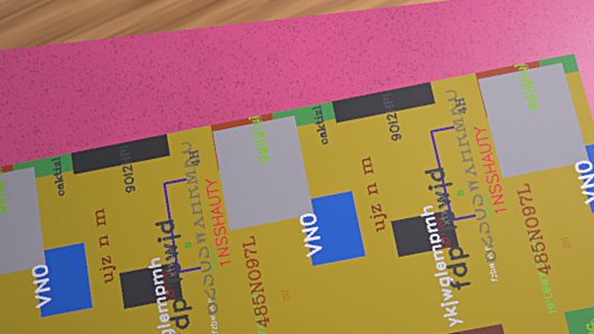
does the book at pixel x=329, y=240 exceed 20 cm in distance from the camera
Nope.
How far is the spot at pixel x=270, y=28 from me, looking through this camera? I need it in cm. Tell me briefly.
19.2 cm.
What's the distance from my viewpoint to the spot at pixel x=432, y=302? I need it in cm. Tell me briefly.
About 16.5 cm from the camera.
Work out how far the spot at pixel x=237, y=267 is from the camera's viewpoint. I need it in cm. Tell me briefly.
About 16.8 cm.
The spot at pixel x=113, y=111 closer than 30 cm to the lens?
Yep.
